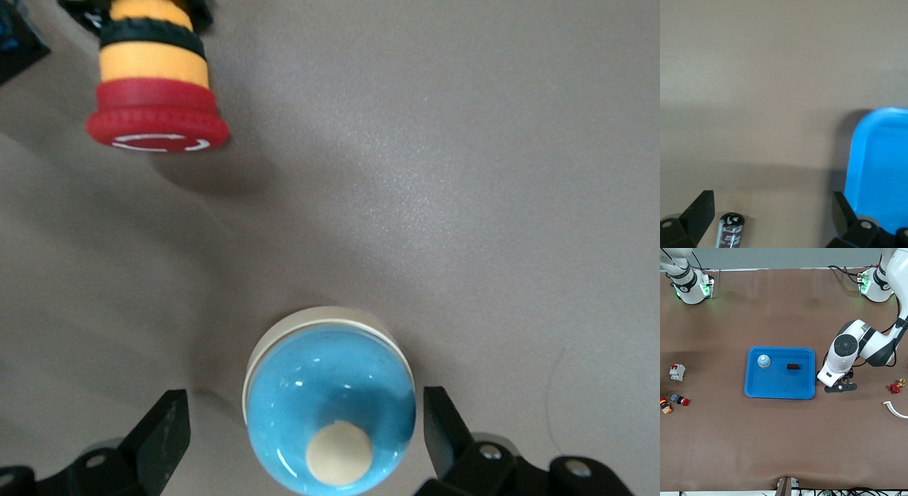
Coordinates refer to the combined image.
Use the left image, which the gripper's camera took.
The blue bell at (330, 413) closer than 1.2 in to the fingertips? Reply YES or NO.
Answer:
NO
